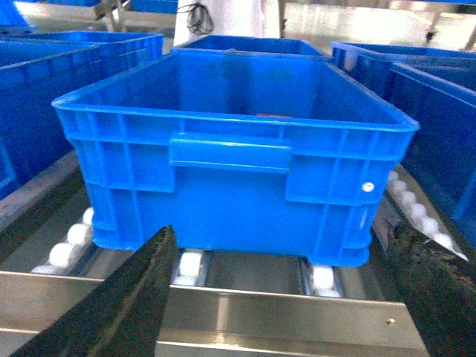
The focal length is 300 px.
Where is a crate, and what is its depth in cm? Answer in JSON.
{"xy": [210, 143], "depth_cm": 24.2}
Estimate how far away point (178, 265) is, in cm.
33.6
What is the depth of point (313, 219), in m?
0.286
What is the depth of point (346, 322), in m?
0.281
